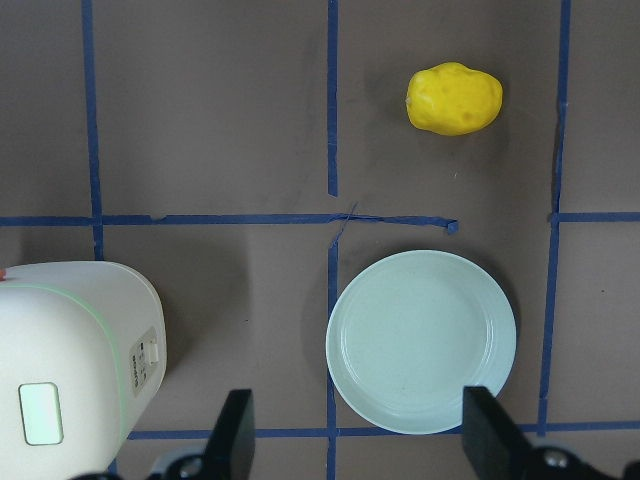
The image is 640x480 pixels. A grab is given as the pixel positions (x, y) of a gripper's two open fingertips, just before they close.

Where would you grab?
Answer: [[438, 145], [463, 57]]

